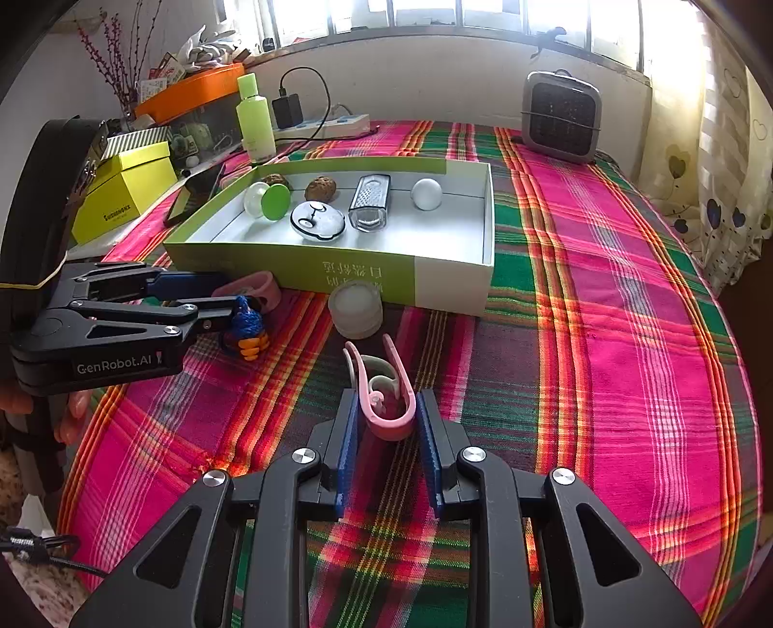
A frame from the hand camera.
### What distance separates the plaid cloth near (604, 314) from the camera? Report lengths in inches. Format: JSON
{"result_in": 6}

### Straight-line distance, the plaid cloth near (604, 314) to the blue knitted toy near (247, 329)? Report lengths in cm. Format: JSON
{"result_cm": 21}

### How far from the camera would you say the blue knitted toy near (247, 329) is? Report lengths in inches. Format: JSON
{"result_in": 6}

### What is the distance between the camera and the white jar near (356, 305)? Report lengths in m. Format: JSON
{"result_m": 0.15}

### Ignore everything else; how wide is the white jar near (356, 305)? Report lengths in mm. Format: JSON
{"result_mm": 27}

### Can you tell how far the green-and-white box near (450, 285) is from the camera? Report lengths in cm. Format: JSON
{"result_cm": 14}

